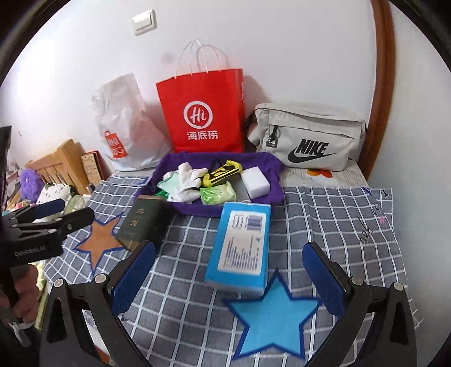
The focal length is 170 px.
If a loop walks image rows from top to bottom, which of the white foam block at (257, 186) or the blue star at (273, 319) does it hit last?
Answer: the blue star
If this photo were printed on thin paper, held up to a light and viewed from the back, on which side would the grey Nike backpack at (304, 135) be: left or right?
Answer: left
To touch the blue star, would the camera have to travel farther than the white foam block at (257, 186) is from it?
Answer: no
